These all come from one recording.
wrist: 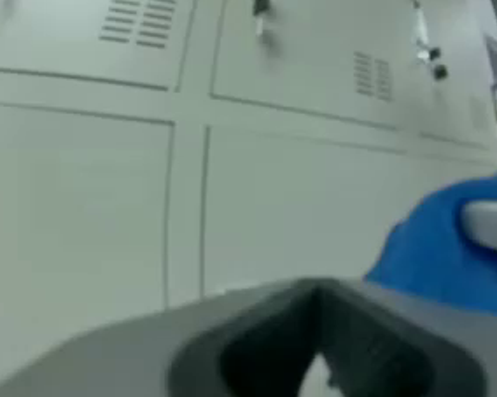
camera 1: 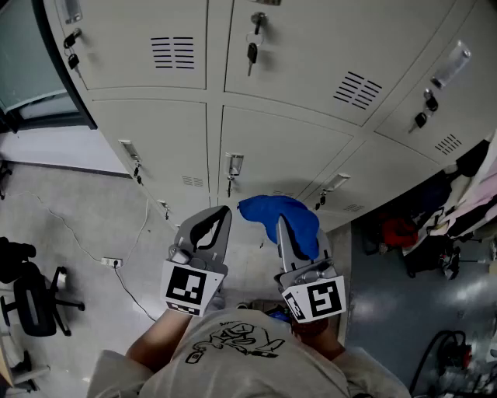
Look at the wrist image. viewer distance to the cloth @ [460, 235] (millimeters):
123
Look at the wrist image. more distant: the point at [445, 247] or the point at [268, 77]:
point at [268, 77]
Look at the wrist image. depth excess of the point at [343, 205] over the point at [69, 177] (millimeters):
67
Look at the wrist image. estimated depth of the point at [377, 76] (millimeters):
298
